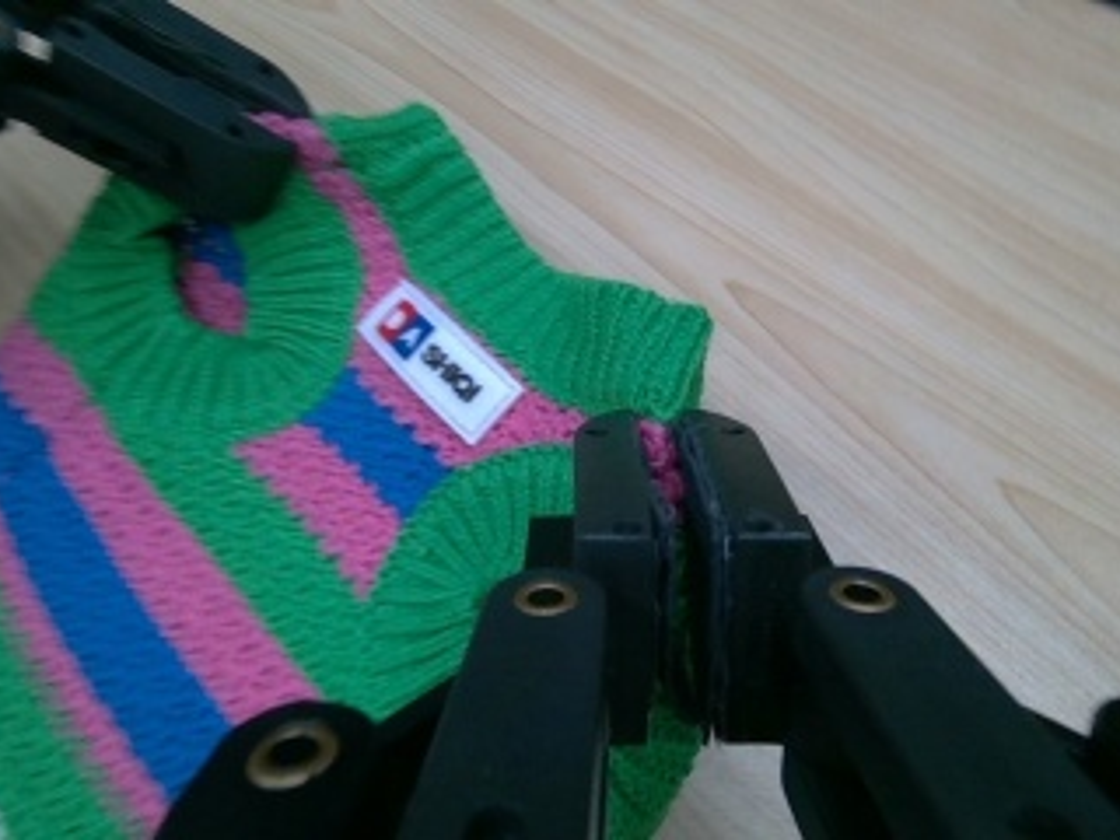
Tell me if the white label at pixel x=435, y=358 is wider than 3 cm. No.
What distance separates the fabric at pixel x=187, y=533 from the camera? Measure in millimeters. Roughly 133 mm.
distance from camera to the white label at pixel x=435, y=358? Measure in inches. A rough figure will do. Roughly 5 in.
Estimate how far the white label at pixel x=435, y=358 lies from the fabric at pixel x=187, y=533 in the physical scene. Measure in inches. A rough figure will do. Roughly 2 in.
